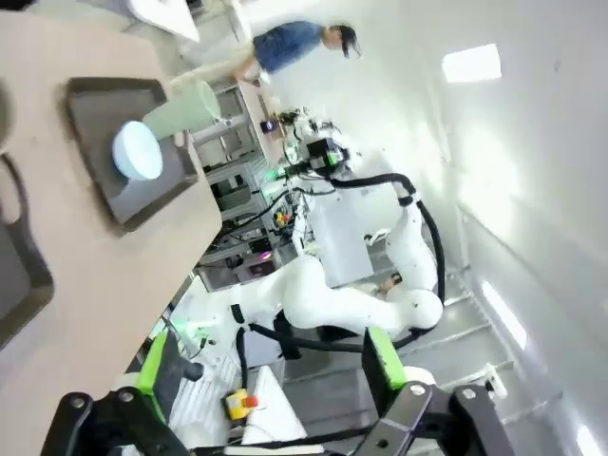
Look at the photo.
Prompt: So how far is the spot at (393, 66) from the spot at (531, 151)? Report lengths in m. Leave out the unit.
Response: 2.69

Prompt: So how far is the spot at (177, 92) from the spot at (237, 170)? Report lengths in m. Leave out the unit.
Response: 0.87

Prompt: So how far is the spot at (32, 118) from the spot at (256, 387)? Report lengths in m. Leave out the unit.
Response: 1.03

Prompt: Please report how much more distance separates the camera from the spot at (237, 170) than from the spot at (32, 118). Report lengths in m. Leave out the unit.
Response: 2.01

Prompt: Estimate the distance between the camera and the spot at (393, 66). Report lengths in m. Leave out the unit.
Response: 4.11

Prompt: Which is more close to camera, the spot at (256, 387) or the spot at (177, 92)?
Response: spot at (256, 387)

Prompt: Ranking the spot at (531, 151) and the spot at (537, 95) by distance from the camera, which comes out farther?
Response: spot at (531, 151)

